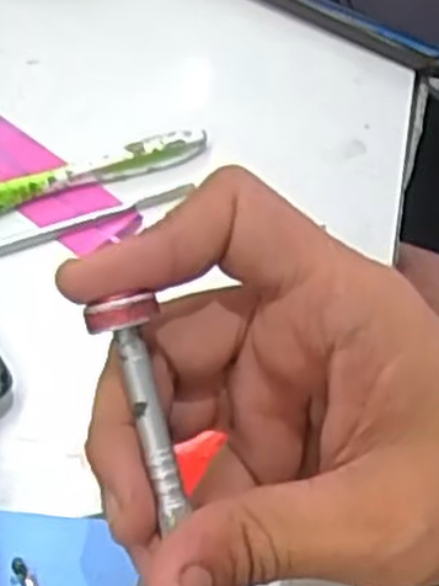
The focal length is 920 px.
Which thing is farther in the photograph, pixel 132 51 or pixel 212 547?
pixel 132 51

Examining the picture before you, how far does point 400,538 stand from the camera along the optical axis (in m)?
0.21

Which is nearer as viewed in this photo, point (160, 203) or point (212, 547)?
point (212, 547)

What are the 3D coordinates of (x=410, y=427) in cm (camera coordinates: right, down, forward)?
(4.6, 3.3, 21.7)

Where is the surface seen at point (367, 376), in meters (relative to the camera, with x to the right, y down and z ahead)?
(0.036, 0.020, 0.221)

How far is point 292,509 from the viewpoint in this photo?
0.22 metres

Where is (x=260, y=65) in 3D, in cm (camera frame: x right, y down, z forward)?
(2.0, -10.7, 43.7)

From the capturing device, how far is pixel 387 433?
0.722ft

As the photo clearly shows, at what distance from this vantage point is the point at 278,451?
254mm

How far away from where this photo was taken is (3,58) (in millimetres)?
449

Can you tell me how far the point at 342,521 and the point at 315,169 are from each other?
0.21 metres

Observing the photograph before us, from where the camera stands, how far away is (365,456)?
22.2cm

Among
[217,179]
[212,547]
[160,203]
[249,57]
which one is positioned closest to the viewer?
[212,547]

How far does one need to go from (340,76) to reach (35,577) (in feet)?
0.86

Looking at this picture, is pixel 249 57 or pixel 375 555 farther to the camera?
pixel 249 57

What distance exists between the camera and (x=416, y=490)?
21.4cm

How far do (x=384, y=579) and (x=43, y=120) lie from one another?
0.28 metres

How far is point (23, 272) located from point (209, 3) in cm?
18.4

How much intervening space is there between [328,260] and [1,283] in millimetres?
181

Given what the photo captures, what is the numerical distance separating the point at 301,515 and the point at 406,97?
0.26 m

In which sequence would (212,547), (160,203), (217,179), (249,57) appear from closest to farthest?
1. (212,547)
2. (217,179)
3. (160,203)
4. (249,57)

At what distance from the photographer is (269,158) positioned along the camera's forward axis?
398 millimetres

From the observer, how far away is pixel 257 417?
0.25m
